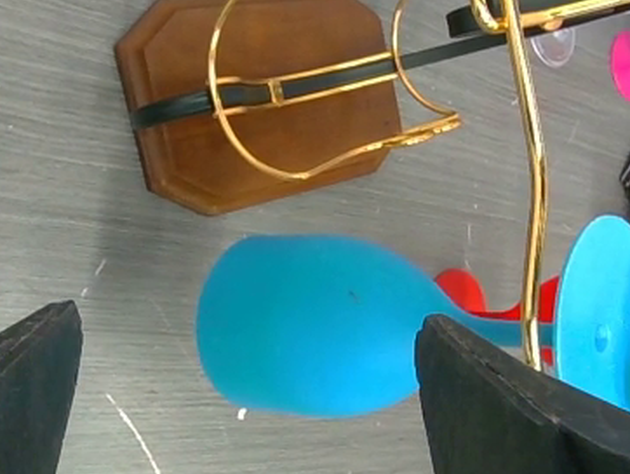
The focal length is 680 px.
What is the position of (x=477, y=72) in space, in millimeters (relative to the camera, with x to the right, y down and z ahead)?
(139, -142, 603)

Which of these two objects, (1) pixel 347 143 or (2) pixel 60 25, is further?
(1) pixel 347 143

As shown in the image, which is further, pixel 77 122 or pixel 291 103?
pixel 291 103

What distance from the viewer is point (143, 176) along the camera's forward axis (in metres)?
0.411

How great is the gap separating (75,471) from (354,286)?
222mm

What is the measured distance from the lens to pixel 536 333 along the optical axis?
7.56 inches

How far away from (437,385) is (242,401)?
18.1 cm

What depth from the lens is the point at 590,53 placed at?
707 millimetres

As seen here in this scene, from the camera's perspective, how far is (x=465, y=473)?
0.117 metres

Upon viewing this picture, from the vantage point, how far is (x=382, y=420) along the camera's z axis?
1.722 ft

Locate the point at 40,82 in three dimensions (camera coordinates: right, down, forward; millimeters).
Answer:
(-155, -87, 374)

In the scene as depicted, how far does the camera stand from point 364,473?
51.3cm

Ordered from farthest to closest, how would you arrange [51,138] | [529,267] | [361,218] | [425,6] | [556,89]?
1. [556,89]
2. [425,6]
3. [361,218]
4. [51,138]
5. [529,267]

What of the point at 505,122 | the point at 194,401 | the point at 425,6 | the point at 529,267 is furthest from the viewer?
the point at 505,122

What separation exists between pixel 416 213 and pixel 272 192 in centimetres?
14.4

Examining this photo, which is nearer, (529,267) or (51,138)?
(529,267)

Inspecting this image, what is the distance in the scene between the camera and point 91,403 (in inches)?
15.26

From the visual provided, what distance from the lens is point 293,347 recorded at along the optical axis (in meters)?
0.270

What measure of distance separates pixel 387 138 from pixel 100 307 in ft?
0.817

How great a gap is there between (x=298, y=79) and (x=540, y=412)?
1.248ft

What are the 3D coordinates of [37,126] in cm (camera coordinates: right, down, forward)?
(-15.7, -6.2, 37.3)

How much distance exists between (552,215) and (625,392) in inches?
18.44

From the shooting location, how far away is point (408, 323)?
0.858ft
